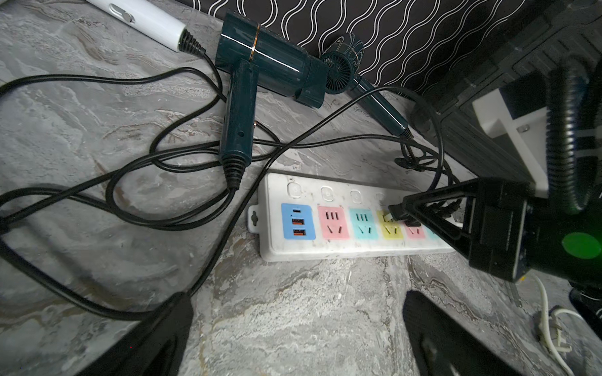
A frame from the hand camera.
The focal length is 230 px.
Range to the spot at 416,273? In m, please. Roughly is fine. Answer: ~0.30 m
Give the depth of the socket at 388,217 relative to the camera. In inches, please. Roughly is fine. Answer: ~11 in
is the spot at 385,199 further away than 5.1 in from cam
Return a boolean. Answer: true
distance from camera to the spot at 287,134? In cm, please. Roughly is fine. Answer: ~31 cm
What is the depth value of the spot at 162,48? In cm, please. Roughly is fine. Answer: ~27 cm
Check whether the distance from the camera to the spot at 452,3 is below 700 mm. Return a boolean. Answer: true
